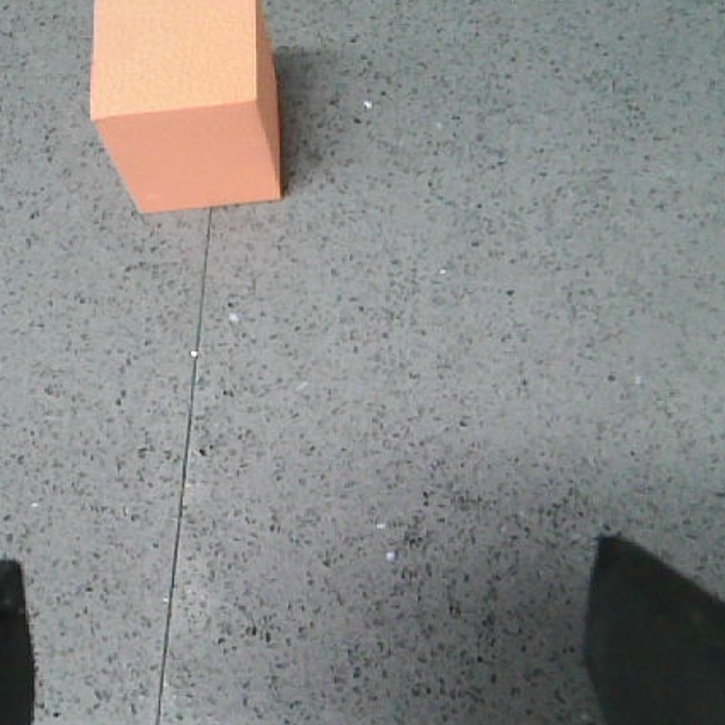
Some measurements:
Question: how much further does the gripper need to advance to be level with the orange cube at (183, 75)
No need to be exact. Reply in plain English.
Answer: Close to 221 mm.

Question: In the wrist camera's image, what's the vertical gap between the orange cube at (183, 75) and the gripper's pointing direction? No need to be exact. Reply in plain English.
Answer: That's 67 mm up, gripper frame.

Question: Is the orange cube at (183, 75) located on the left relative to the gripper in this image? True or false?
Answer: True.

